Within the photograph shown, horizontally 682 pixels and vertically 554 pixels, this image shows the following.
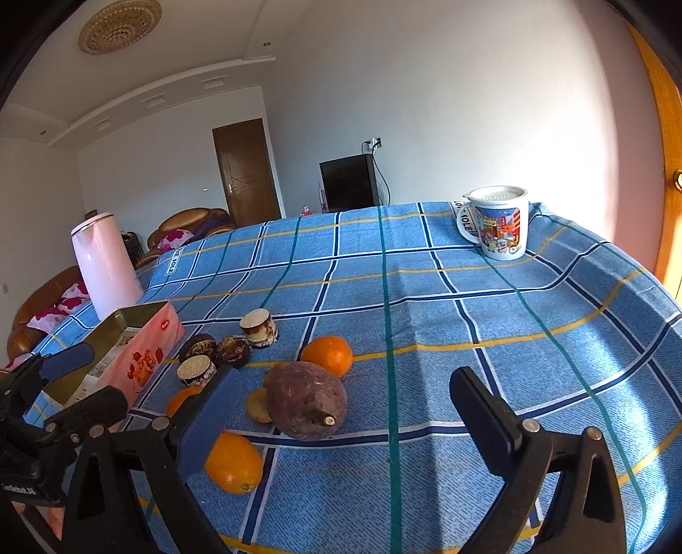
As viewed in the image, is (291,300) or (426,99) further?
(426,99)

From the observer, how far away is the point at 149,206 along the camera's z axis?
3151 mm

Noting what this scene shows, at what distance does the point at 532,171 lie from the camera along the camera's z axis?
0.771 m

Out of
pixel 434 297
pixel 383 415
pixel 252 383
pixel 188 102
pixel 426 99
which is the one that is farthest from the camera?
pixel 188 102

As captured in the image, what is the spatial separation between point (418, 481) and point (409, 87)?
1.639 m

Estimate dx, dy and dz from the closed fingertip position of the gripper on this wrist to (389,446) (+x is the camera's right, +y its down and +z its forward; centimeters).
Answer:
(2.5, 5.3, 0.4)

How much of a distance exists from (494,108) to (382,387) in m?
1.212

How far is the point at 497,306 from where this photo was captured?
23.9 cm

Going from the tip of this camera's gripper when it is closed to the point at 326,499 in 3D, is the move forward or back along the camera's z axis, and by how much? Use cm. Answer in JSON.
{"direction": "back", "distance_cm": 1.9}

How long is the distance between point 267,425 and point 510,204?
370 millimetres

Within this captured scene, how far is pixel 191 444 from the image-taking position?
0.062m

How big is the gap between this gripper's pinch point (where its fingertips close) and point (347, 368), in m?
0.066

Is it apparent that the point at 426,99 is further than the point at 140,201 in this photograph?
No

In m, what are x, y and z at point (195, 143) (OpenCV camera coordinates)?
(-2.395, -2.426, 3.219)

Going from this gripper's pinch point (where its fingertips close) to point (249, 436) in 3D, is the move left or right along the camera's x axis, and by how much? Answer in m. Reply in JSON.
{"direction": "left", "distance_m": 0.067}

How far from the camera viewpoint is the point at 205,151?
11.032 ft

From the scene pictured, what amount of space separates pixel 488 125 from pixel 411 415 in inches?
48.31

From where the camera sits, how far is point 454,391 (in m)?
0.099

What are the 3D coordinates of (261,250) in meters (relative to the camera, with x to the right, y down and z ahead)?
(-0.155, -0.080, 0.469)

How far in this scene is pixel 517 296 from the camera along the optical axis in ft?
0.815

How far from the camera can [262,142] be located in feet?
12.522

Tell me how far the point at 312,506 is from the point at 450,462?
0.262ft

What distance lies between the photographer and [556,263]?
25.8 centimetres

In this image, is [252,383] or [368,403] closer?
[368,403]

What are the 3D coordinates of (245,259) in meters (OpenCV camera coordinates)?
(-0.185, -0.065, 0.467)

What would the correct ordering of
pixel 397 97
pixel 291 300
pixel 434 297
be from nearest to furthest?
pixel 434 297, pixel 291 300, pixel 397 97

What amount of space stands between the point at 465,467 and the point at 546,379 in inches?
3.91
